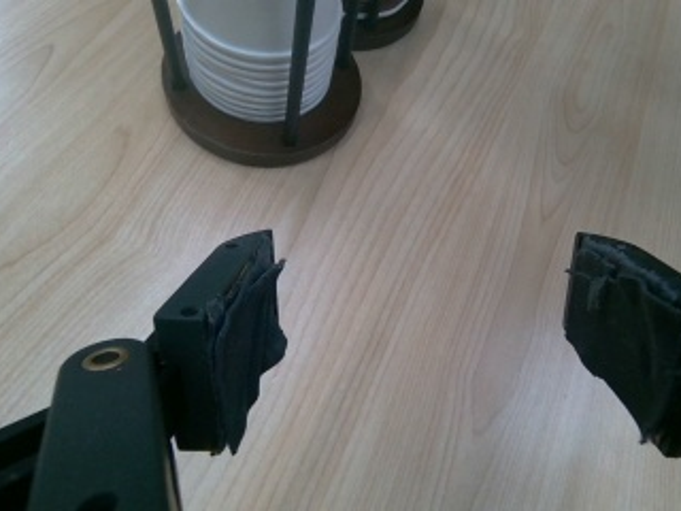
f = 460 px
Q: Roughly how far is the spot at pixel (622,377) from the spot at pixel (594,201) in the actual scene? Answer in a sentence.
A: The spot at pixel (622,377) and the spot at pixel (594,201) sit about 22.6 cm from each other.
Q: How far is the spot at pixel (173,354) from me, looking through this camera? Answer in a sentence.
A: From the lens, the spot at pixel (173,354) is about 7.2 cm away.
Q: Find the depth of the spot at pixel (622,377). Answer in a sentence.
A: The distance from the camera to the spot at pixel (622,377) is 8.0 cm.
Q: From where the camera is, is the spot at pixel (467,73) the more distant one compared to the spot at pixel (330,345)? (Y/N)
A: Y
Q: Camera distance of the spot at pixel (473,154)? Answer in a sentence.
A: In this image, the depth of the spot at pixel (473,154) is roughly 27.2 cm.
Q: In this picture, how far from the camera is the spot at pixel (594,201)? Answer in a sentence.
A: Along the camera's viewing axis, the spot at pixel (594,201) is 27.2 cm out.
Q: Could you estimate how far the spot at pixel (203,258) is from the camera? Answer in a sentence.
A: In this image, the depth of the spot at pixel (203,258) is roughly 22.4 cm.
